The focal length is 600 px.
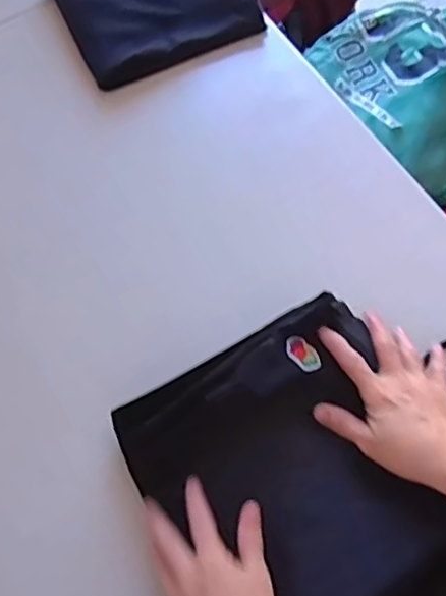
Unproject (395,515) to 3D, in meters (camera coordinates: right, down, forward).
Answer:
(0.134, 0.168, 0.464)

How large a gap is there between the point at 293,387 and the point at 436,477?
0.430 ft

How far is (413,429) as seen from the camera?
17.38 inches

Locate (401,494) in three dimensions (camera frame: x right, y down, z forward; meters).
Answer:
(0.141, 0.154, 0.468)

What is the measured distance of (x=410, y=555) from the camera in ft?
1.489

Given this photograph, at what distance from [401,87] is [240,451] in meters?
0.663

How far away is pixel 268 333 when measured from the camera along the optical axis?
517mm

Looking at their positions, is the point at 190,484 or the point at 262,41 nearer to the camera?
the point at 190,484

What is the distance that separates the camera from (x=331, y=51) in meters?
0.962

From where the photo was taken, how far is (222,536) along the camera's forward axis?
45.9cm

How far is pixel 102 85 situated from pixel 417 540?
586 millimetres

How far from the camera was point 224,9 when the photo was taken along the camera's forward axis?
71.9cm

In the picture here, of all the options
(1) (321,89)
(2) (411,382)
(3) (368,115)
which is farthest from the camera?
(3) (368,115)

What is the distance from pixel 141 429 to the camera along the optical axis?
52.8cm

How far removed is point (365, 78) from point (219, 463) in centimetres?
69.2

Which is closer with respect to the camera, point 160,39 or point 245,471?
point 245,471

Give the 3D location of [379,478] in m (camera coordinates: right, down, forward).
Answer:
(0.124, 0.143, 0.474)

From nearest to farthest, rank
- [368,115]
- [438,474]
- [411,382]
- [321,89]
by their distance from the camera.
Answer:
1. [438,474]
2. [411,382]
3. [321,89]
4. [368,115]

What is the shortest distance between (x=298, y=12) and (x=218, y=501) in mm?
1053

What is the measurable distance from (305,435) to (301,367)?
2.17 inches

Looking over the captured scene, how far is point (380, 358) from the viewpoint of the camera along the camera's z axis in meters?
0.493

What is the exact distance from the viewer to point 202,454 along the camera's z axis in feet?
1.644

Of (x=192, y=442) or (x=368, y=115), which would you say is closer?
(x=192, y=442)
